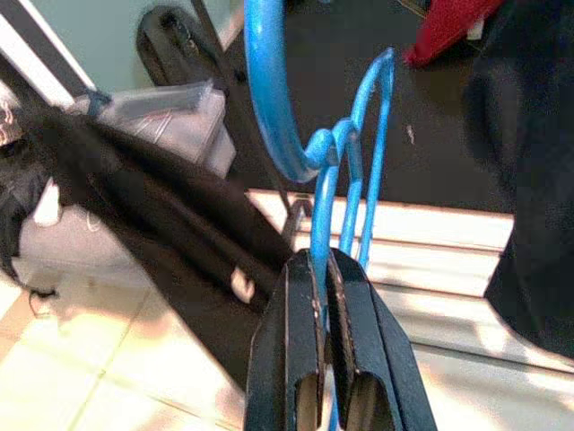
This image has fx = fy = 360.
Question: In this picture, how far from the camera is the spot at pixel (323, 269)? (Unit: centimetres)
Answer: roughly 9.2 cm

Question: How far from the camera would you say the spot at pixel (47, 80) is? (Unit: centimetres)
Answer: roughly 103.8 cm

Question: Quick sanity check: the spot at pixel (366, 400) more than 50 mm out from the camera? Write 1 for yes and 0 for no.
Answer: 1

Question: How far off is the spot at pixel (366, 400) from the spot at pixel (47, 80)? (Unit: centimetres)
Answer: roughly 126.6 cm

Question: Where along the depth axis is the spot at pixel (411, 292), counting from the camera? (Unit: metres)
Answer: roughly 0.822 m

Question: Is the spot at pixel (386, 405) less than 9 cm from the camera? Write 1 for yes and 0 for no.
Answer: 1

